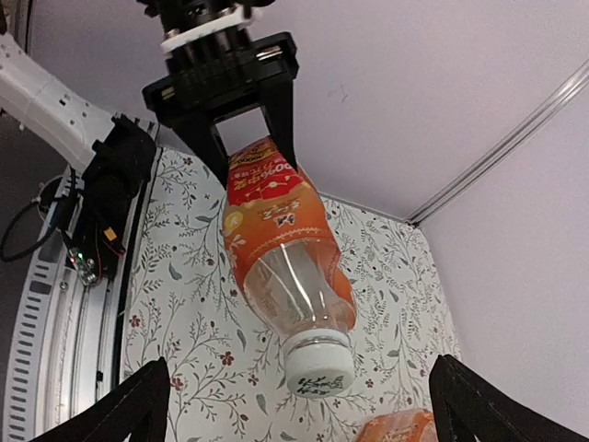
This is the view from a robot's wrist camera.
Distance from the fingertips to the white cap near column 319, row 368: 19 millimeters.
